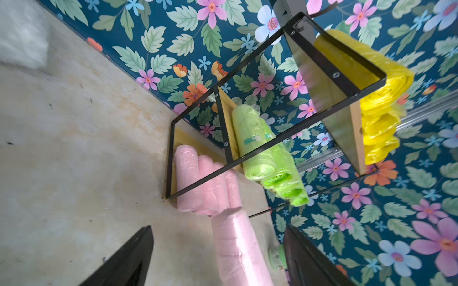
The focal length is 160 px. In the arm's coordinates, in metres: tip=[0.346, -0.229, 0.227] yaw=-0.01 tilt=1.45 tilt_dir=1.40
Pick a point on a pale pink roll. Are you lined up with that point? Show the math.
Pale pink roll: pixel (186, 162)
Going straight down, the gripper lands: below the image
Error right in the image ≈ 0.074 m
Error up in the image ≈ 0.213 m
Image right, in the arm's axes = (cos(yaw), sin(yaw)) = (cos(-0.01), sin(-0.01)) = (1.000, -0.010)
Image up, in the arm's axes = (-sin(yaw), cos(yaw)) = (0.010, 1.000)
Move = error right × image right + error up × image up = 0.074 × (1.000, -0.010) + 0.213 × (0.010, 1.000) = (0.076, 0.212) m
Target = tip + move = (0.346, -0.229) + (0.076, 0.212) = (0.422, -0.017) m
Length of the move = √(0.076² + 0.212²) = 0.225 m
Lined up (within 0.02 m)? 0.225 ≥ 0.02, so no
